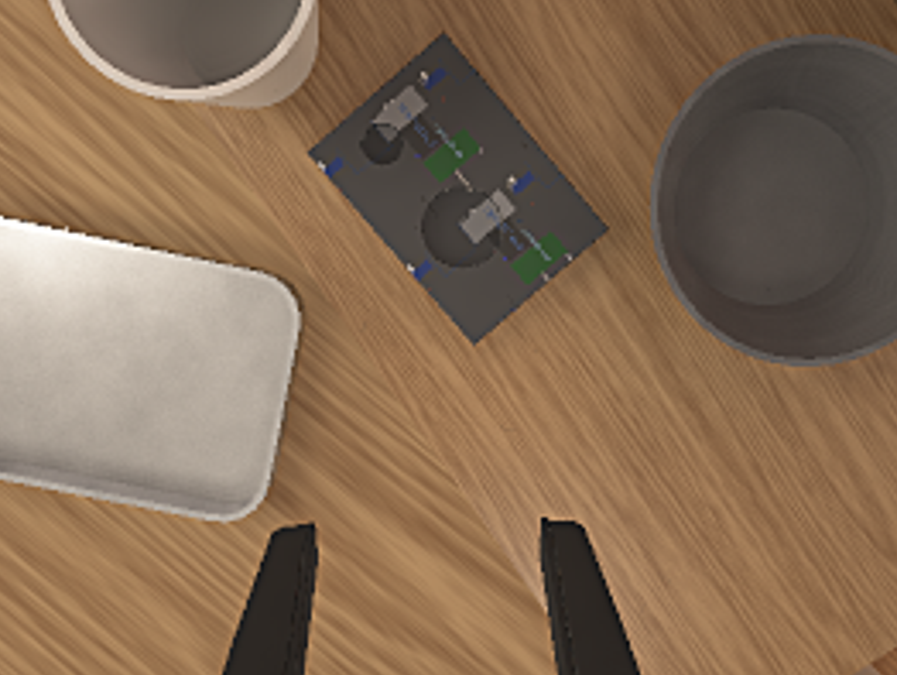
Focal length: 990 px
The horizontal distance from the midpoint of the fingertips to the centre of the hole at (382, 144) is 77mm.
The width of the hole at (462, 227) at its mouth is 31mm.
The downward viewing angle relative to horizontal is 84 degrees.
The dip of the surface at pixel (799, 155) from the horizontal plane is 0 degrees.
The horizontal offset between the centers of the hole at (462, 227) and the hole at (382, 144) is 43mm.
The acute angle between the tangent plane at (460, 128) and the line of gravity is 90 degrees.
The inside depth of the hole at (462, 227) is 7mm.
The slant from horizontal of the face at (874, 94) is 69 degrees.
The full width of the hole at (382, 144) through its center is 16mm.
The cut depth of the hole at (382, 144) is 6mm.
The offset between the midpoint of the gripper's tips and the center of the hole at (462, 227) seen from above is 46mm.
